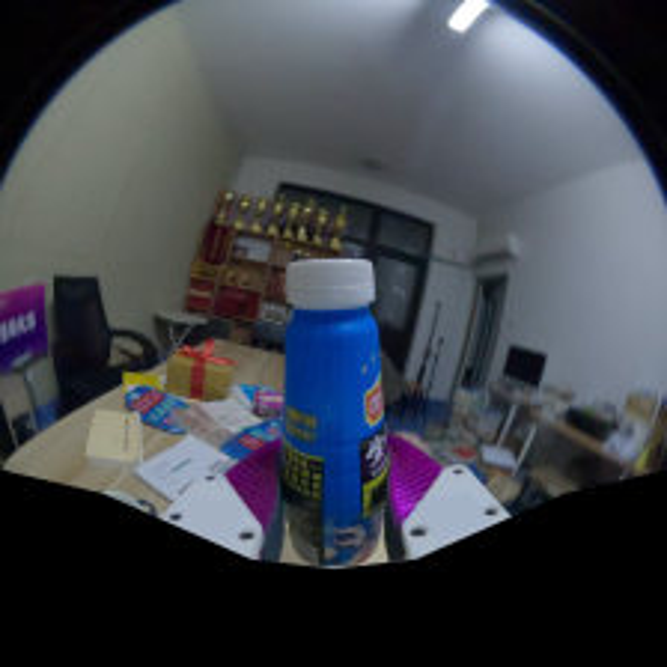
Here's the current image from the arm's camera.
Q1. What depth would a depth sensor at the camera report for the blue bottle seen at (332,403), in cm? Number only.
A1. 9

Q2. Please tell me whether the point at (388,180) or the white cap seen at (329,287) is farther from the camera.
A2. point at (388,180)

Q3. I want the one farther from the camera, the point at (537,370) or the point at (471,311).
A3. point at (471,311)

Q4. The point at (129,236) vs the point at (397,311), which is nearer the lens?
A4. point at (129,236)

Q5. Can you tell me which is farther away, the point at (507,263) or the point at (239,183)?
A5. point at (239,183)

